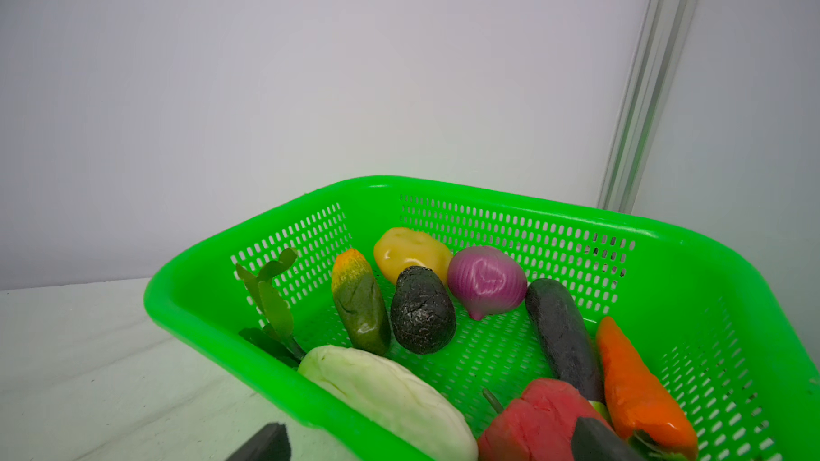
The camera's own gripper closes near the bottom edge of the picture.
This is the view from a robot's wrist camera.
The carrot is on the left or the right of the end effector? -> right
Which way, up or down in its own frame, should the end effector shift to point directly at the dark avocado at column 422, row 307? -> down
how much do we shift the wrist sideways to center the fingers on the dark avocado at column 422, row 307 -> 2 millimetres to the left
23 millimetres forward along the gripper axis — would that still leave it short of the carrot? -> yes
